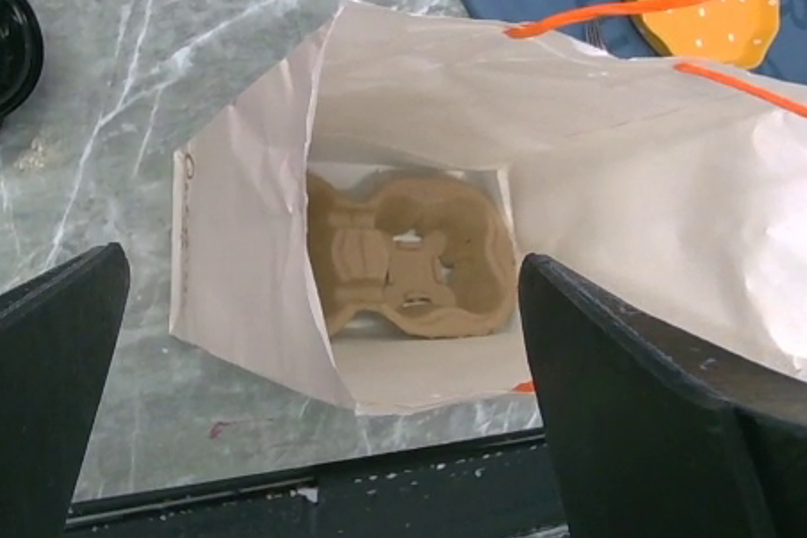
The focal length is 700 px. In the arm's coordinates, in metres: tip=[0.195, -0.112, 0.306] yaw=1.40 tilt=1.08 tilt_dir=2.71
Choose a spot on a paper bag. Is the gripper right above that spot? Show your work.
Paper bag: pixel (690, 195)
Where the gripper would land: (126, 273)
Gap right in the picture ≈ 0.219 m
Gap up in the picture ≈ 0.037 m
Picture right, in the arm's axes = (cos(yaw), sin(yaw)) = (cos(1.40), sin(1.40)) = (0.170, 0.985)
Picture up, in the arm's axes = (-sin(yaw), cos(yaw)) = (-0.985, 0.170)
Move = gap right × picture right + gap up × picture up = 0.219 × (0.170, 0.985) + 0.037 × (-0.985, 0.170) = (0.001, 0.222) m
New position = tip + move = (0.195, -0.112) + (0.001, 0.222) = (0.196, 0.110) m
Length of the move = √(0.001² + 0.222²) = 0.222 m
Lined up (within 0.02 m)? 0.222 ≥ 0.02, so no
